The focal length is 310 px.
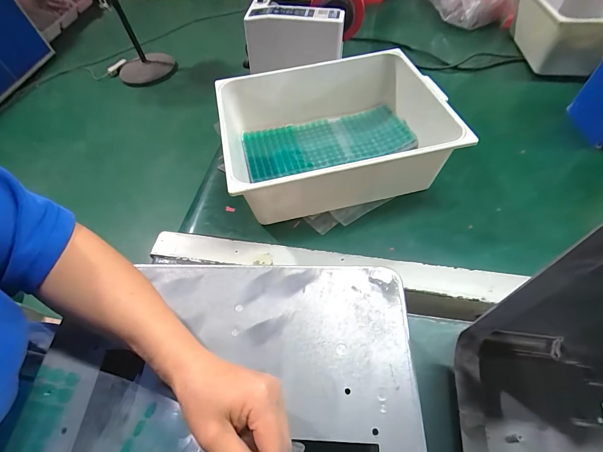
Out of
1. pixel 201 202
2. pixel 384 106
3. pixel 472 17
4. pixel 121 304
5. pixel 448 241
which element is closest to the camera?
pixel 121 304

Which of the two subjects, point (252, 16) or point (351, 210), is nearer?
point (351, 210)

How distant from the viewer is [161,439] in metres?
0.23

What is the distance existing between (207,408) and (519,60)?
3.174 feet

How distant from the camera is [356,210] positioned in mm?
527

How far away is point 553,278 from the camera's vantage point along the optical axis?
228mm

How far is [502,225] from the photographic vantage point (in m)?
0.50

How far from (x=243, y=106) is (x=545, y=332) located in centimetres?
58.5

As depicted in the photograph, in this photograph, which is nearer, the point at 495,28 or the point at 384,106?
the point at 384,106

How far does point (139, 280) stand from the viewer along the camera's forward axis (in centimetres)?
27.8

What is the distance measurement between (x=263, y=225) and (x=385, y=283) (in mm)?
262

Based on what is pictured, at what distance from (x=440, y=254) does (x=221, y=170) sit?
420mm

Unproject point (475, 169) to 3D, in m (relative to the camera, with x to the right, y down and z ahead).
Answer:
(0.313, -0.101, 0.565)

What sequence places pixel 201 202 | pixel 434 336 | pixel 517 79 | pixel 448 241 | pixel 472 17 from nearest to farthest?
pixel 434 336 → pixel 448 241 → pixel 201 202 → pixel 517 79 → pixel 472 17

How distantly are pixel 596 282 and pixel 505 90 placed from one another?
2.281ft

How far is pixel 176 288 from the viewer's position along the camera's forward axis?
1.084 feet

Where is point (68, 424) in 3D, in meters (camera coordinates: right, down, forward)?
(-0.201, 0.171, 0.270)

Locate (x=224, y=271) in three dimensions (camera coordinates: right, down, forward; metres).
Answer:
(-0.082, 0.049, 0.336)

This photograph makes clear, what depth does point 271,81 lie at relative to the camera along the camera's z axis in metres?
0.58

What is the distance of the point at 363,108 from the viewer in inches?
25.72

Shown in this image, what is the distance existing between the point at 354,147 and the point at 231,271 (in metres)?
0.37

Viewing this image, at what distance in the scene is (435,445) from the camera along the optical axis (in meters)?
0.36

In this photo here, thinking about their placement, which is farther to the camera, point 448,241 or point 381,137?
point 381,137
